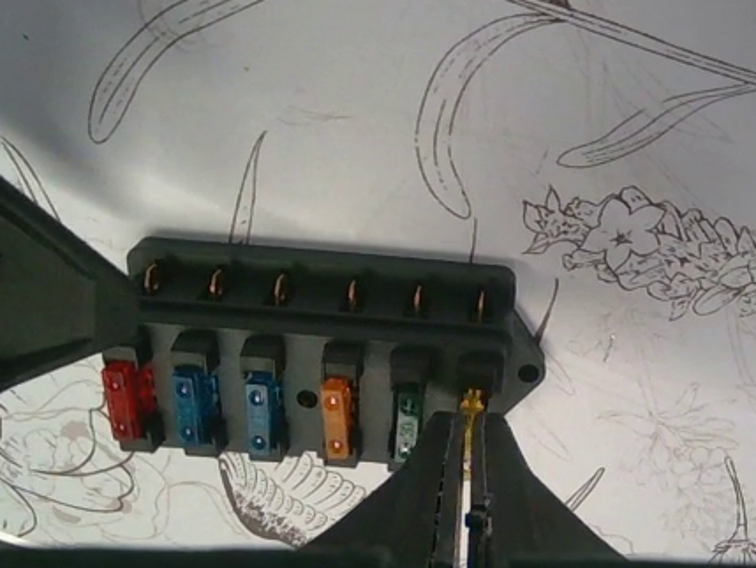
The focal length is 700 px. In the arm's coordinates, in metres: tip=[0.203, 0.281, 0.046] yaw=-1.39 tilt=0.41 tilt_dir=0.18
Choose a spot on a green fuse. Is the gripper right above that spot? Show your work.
Green fuse: at (407, 396)
Where the gripper would land: (450, 389)
Offset right in the image ~ -0.010 m
Offset up in the image ~ 0.002 m
Image right, in the arm's axes = (cos(yaw), sin(yaw)) = (cos(-1.39), sin(-1.39)) = (0.180, -0.984)
Image up, in the arm's axes = (-sin(yaw), cos(yaw)) = (0.984, 0.180)
Move = offset right * image right + offset up * image up = -0.010 * (0.180, -0.984) + 0.002 * (0.984, 0.180) = (0.000, 0.010) m
New position = tip + move = (0.203, 0.281) + (0.000, 0.010) = (0.203, 0.291) m
Length of the move = sqrt(0.000**2 + 0.010**2) = 0.010 m
Lined up (within 0.02 m)? 0.010 < 0.02, so yes
